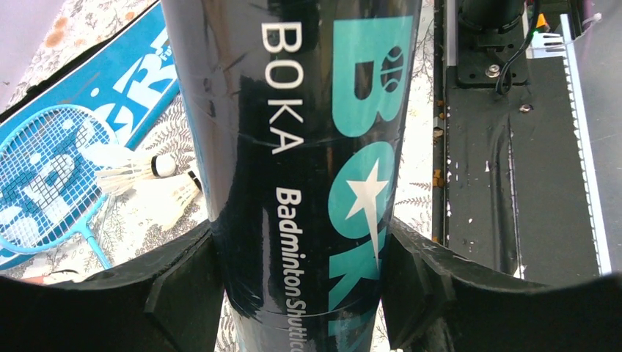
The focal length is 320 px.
Depth to the black lettered tube at (294, 67), please. Reply in plain English.
Measured from the camera, the black lettered tube at (294, 67) is 0.064 m away.
Fingertips to the light-blue racket at (53, 199): how far? Reply in plain English.
The separation between the fingertips and the light-blue racket at (53, 199) measures 0.435 m.
